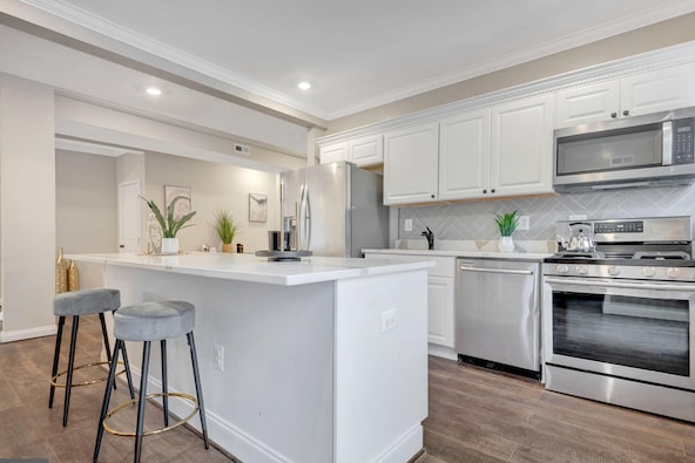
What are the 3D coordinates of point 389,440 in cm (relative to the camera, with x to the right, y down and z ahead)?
(18, 91, 158)

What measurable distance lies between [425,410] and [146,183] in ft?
18.3

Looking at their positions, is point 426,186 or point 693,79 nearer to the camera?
point 693,79

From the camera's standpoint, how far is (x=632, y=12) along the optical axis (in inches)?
101

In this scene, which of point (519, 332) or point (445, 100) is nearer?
point (519, 332)

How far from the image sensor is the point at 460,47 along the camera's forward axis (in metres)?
3.04

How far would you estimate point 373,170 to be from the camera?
4.20m

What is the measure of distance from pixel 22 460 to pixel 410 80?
12.8 ft

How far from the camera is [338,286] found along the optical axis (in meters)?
1.33

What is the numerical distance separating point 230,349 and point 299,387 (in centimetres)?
51

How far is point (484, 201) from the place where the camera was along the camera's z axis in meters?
3.39

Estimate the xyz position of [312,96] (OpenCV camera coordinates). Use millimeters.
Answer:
(-387, -1506, 4053)

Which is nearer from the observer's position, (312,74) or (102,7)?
(102,7)

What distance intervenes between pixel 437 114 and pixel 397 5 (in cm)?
111

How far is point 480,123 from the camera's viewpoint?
3.14 meters

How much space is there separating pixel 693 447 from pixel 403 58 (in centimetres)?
320

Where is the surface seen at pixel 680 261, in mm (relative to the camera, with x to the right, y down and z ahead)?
(1891, 174, 2084)

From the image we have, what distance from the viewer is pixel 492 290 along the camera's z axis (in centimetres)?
278

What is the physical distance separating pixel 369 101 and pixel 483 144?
1546mm

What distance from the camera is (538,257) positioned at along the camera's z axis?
259cm

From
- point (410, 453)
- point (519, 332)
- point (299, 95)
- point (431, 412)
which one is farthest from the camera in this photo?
point (299, 95)

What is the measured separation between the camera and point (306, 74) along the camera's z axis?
3.53m

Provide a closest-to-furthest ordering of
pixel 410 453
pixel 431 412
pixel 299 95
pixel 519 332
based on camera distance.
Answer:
1. pixel 410 453
2. pixel 431 412
3. pixel 519 332
4. pixel 299 95
